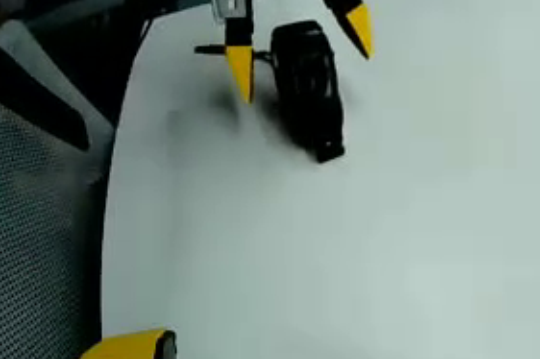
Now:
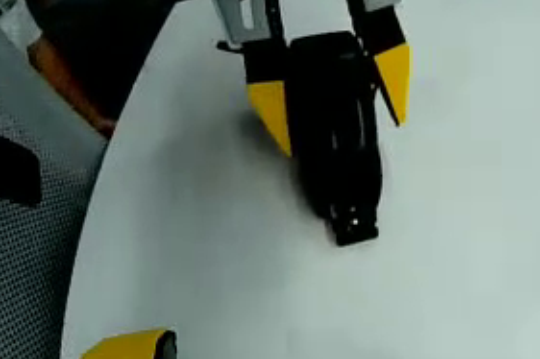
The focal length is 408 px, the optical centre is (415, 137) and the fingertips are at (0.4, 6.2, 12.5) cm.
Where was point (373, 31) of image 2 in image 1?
out of view
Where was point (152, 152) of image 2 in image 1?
[156, 123]
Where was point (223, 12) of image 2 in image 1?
out of view
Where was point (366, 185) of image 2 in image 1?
[333, 121]
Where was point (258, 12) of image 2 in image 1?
out of view
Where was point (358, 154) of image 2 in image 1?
[326, 98]
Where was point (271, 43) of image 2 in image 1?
[246, 21]
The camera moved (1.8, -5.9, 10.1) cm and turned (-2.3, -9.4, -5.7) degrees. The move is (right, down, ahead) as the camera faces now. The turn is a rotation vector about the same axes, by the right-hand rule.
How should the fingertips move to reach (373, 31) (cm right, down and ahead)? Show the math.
Same point in image 1: out of view, so can't triangulate
Depth by eye ≈ 21.3 cm
Right of the camera ≈ -2.2 cm
Down from the camera ≈ -5.7 cm
From the fingertips = (right, down, depth) − fingertips = (-2.2, -5.7, 21.3) − (0.4, 6.2, 12.5) = (-2.6, -11.9, 8.8) cm
Would the fingertips close on that exact spot? no
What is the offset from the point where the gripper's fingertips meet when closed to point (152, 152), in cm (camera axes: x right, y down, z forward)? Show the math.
Same point in image 1: (156, 123)
Lens distortion: noticeable, but triangulation still works here
Without the rotation = (156, 123) rotated by (2.3, 9.4, 5.7) degrees = (244, 88)
Shift in x = 244 − 152 = 92 px
Pixels from centre = 244 − 415 = -171 px
Depth = (focal length × move right − pixels from centre × move ahead) / shift = (408 × 1.8 − (-171) × 10.1) / 92 = (734.4 − (-1727.1)) / 92 = 2461.5 / 92 = 26.8 cm
Right of the camera ≈ -20.2 cm
Down from the camera ≈ 1.2 cm
From the fingertips = (right, down, depth) − fingertips = (-20.2, 1.2, 26.8) − (0.4, 6.2, 12.5) = (-20.6, -5.0, 14.3) cm
Would the fingertips close on that exact spot? no
